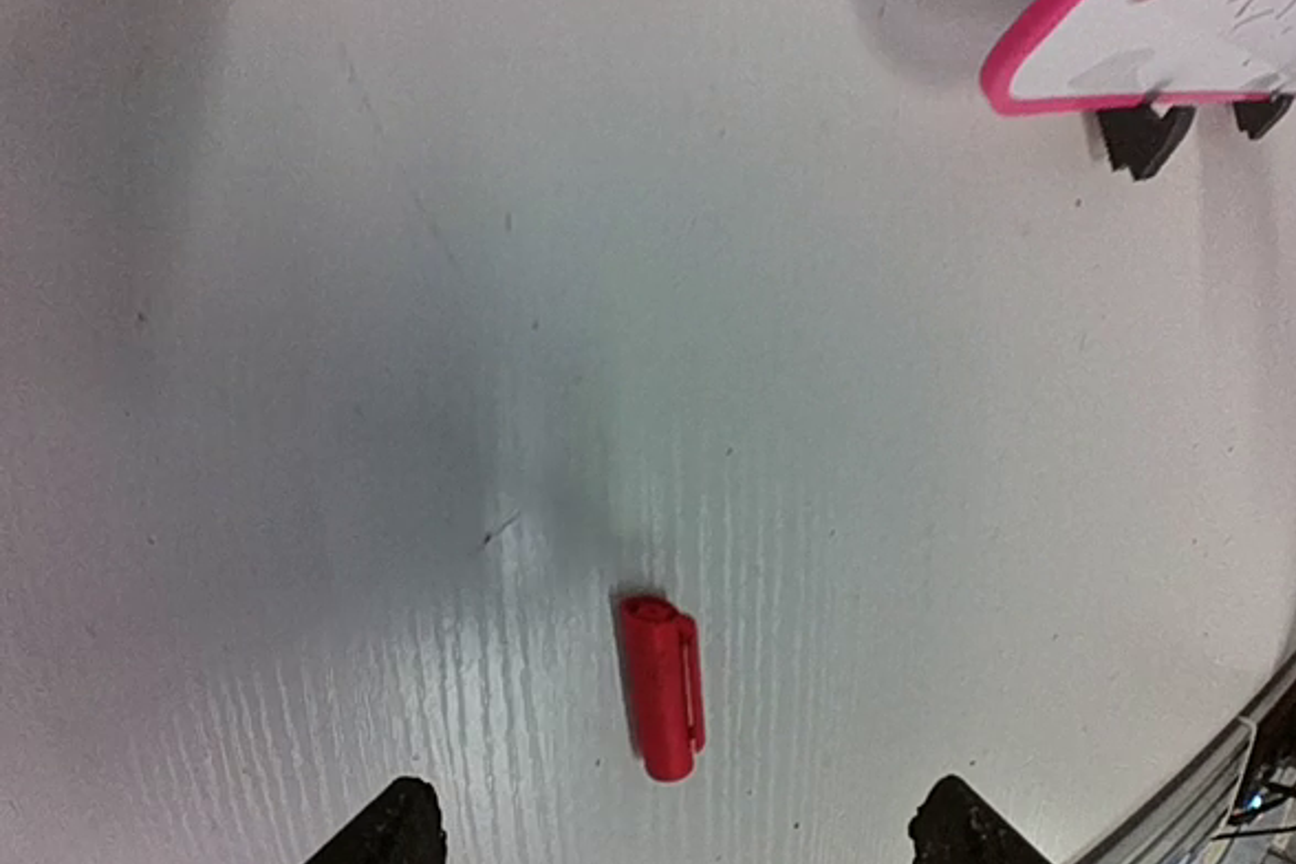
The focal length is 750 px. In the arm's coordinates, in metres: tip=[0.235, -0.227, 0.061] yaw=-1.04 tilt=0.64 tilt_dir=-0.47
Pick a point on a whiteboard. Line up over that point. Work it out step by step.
Whiteboard: pixel (1173, 7)
Going straight down, the gripper lands at: (536, 667)
Error right in the image ≈ 0.123 m
Error up in the image ≈ 0.145 m
Image right, in the arm's axes = (cos(yaw), sin(yaw)) = (cos(-1.04), sin(-1.04)) = (0.506, -0.862)
Image up, in the arm's axes = (-sin(yaw), cos(yaw)) = (0.862, 0.506)
Move = error right × image right + error up × image up = 0.123 × (0.506, -0.862) + 0.145 × (0.862, 0.506) = (0.187, -0.033) m
New position = tip + move = (0.235, -0.227) + (0.187, -0.033) = (0.422, -0.260) m
Distance to move = √(0.187² + (-0.033)²) = 0.190 m
Lined up before moving (within 0.02 m)? 0.190 ≥ 0.02, so no
